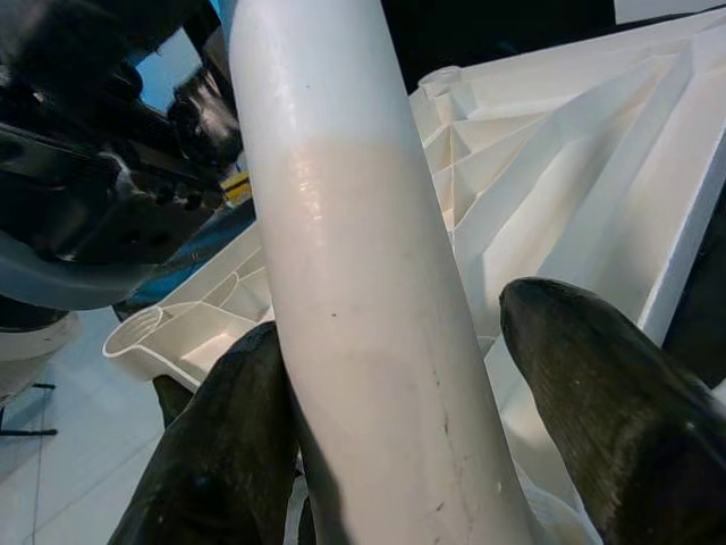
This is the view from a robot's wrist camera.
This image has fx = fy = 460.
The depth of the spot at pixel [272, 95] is 83 millimetres.
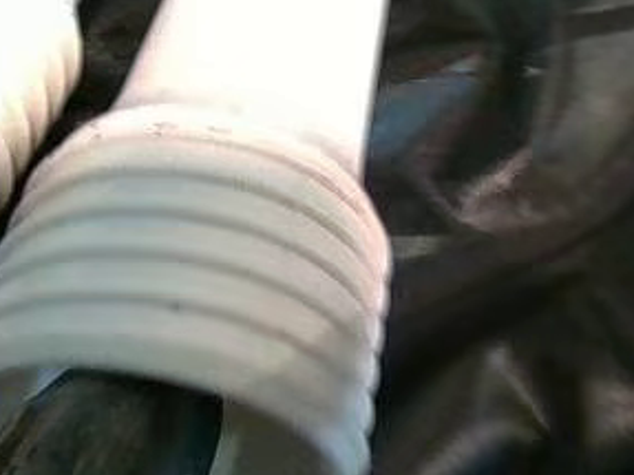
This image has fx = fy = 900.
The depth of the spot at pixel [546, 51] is 155 millimetres.
